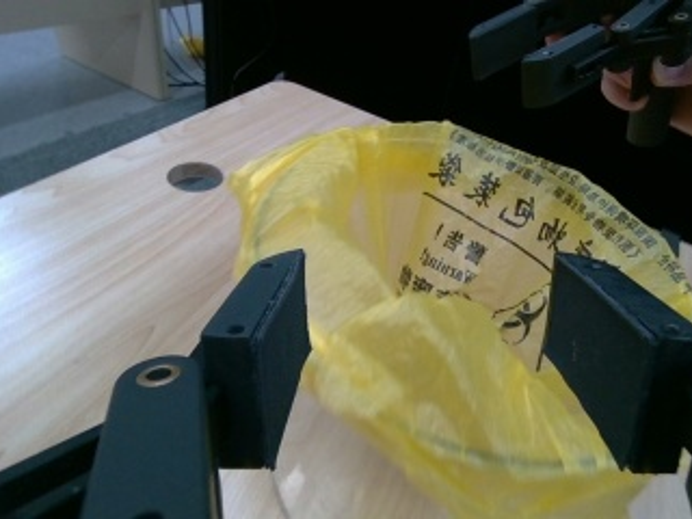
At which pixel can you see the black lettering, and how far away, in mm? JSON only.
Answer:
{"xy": [517, 223], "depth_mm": 209}

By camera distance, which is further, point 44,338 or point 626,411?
point 44,338

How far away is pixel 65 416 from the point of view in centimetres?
27.0

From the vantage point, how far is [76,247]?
0.365m

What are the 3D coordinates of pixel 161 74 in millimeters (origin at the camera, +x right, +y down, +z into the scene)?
(-711, -717, 1880)

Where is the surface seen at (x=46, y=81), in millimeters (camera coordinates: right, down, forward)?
(-1146, -687, 1901)

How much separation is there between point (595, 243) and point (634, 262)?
0.057 ft

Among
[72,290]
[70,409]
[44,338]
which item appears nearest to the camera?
[70,409]

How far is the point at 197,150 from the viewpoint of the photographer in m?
0.485

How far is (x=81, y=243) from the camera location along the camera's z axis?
0.369 m

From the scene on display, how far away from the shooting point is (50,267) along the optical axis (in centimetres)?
34.8

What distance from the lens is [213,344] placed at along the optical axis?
0.238 ft

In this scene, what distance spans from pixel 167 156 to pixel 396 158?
1.023ft

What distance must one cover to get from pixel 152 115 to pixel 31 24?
42.4 centimetres

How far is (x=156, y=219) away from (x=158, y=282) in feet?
0.240

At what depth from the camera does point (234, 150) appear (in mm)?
495

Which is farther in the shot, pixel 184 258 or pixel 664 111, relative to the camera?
pixel 184 258

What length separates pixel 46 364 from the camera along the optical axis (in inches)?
11.46
